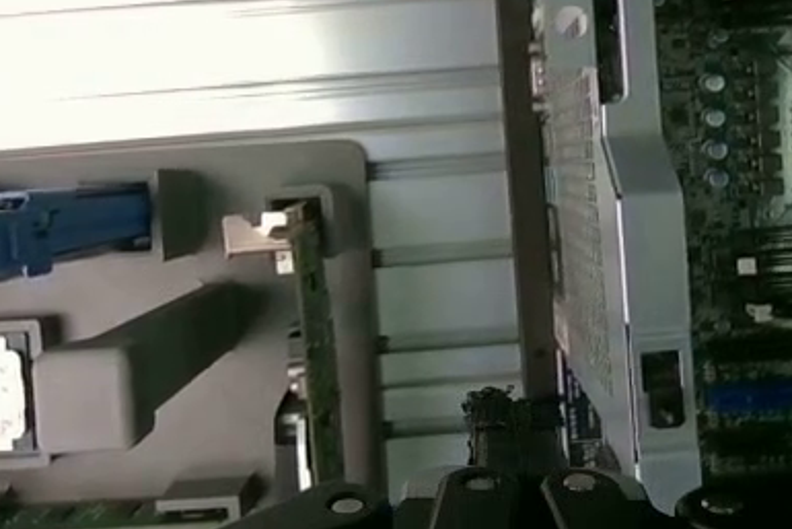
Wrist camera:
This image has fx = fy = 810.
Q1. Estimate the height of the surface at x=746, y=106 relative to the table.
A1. 1.8 cm.

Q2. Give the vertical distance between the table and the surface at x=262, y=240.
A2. 12.4 cm.

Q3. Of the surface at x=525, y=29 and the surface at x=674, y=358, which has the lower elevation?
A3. The surface at x=525, y=29.

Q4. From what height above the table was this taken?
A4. 36.8 cm.

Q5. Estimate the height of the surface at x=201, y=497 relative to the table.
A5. 2.9 cm.

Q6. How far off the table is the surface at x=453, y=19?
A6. 0.0 cm.

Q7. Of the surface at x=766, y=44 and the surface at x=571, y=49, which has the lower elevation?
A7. The surface at x=766, y=44.

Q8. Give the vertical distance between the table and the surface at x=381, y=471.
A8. 0.0 cm.

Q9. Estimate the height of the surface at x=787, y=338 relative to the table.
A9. 1.9 cm.

